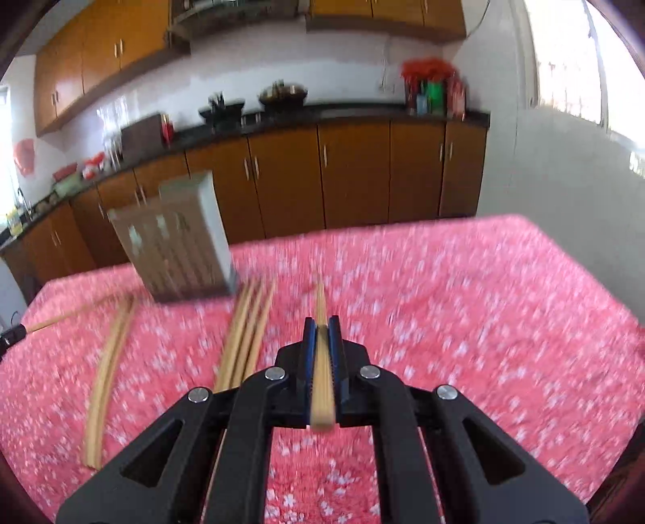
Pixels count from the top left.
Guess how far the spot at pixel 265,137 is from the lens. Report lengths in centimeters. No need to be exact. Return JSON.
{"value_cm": 119}
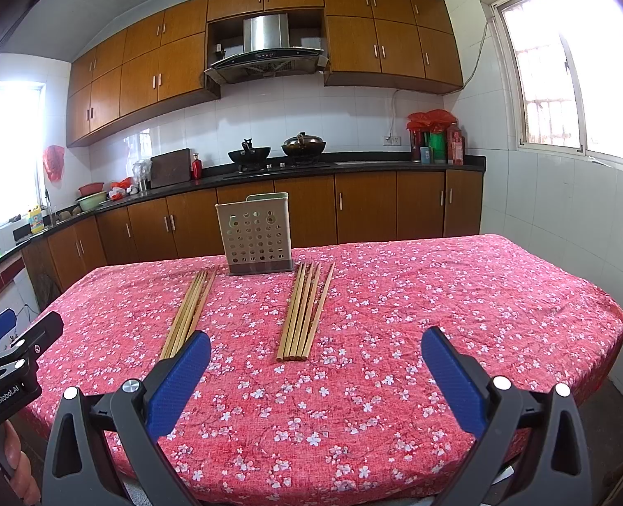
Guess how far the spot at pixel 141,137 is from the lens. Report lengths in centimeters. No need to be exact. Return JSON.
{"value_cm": 184}
